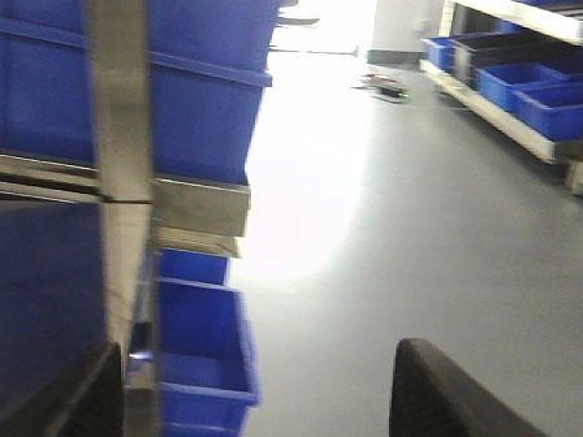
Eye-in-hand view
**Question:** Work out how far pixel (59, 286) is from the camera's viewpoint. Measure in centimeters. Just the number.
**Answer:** 60.9

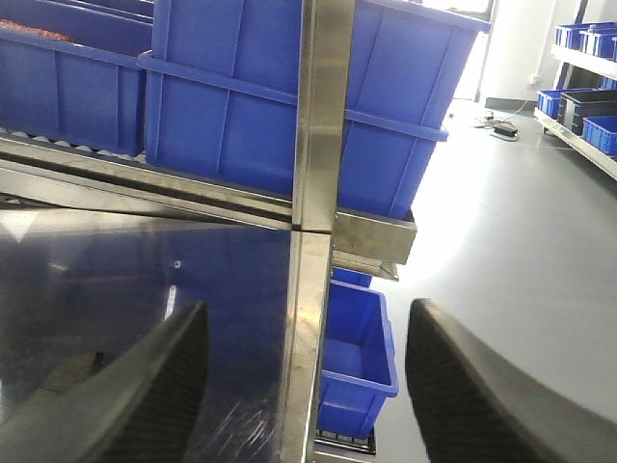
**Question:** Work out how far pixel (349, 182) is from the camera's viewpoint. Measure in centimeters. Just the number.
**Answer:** 78.3

